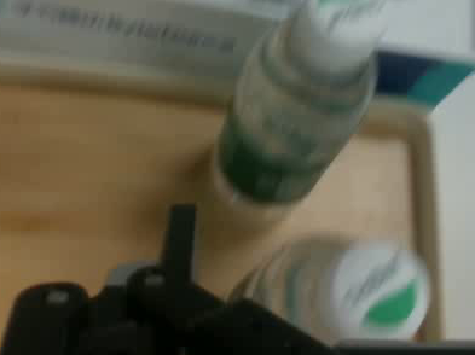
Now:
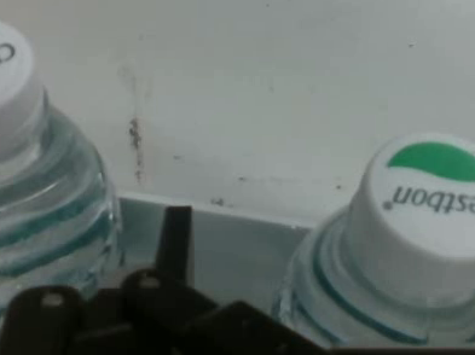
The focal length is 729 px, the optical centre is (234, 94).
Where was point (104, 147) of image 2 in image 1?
out of view
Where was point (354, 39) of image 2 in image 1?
out of view
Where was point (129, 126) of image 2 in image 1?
out of view
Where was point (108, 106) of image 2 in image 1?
out of view
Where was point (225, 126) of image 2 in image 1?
out of view
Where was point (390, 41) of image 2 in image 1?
out of view
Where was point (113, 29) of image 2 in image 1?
out of view
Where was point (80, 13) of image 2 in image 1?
out of view
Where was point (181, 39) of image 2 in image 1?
out of view
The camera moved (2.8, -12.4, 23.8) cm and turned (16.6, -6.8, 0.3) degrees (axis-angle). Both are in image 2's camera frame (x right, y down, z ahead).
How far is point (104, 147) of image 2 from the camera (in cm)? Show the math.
In image 1: out of view, so can't triangulate
Estimated depth ≈ 37.8 cm
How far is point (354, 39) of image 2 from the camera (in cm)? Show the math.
In image 1: out of view, so can't triangulate
Estimated depth ≈ 43.8 cm
